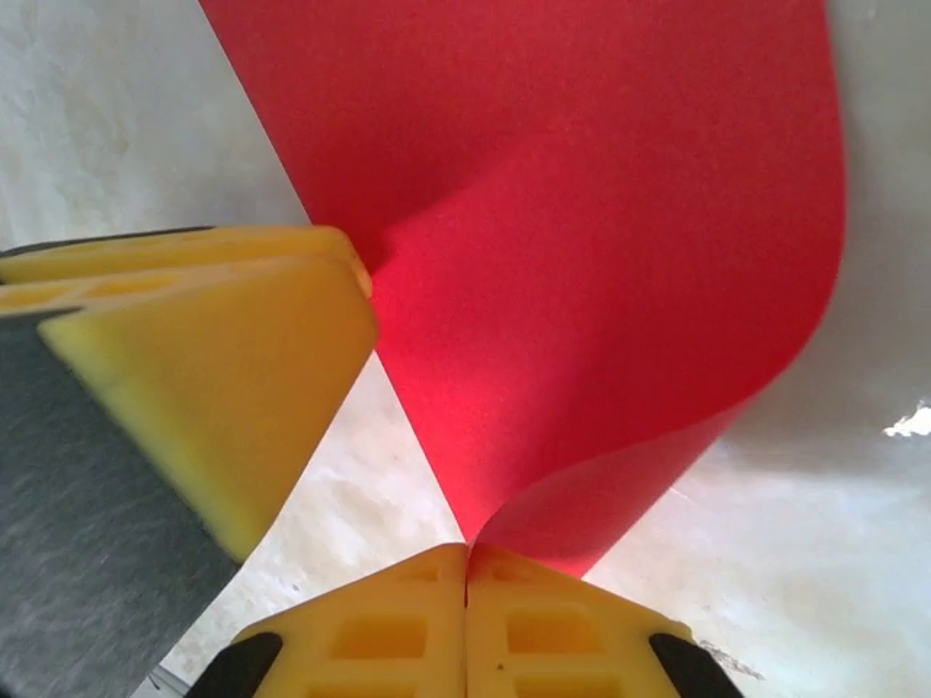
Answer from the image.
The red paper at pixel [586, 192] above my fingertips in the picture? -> yes
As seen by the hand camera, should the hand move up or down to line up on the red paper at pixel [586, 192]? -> up
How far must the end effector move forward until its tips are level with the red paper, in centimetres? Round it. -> 2 cm
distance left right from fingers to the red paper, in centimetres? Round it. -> right: 2 cm
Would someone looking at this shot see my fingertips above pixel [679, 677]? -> yes
